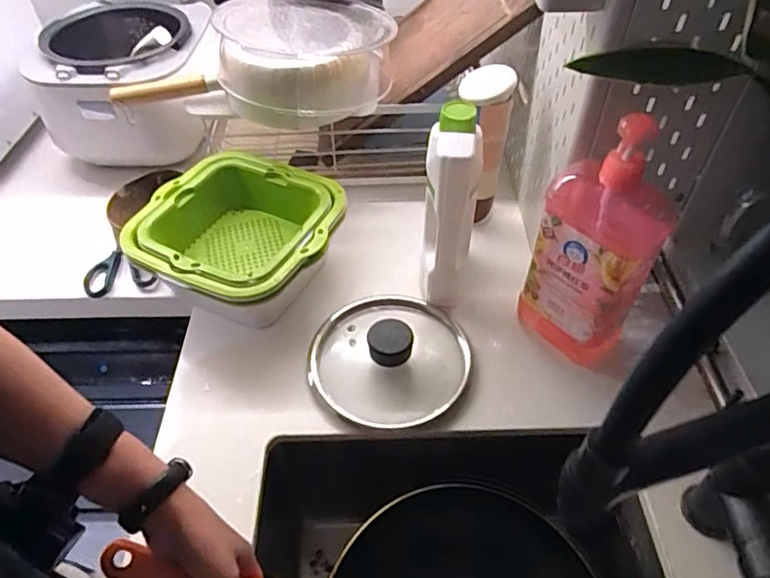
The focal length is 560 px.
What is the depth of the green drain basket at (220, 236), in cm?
70.4
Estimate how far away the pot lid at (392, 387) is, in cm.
63.7
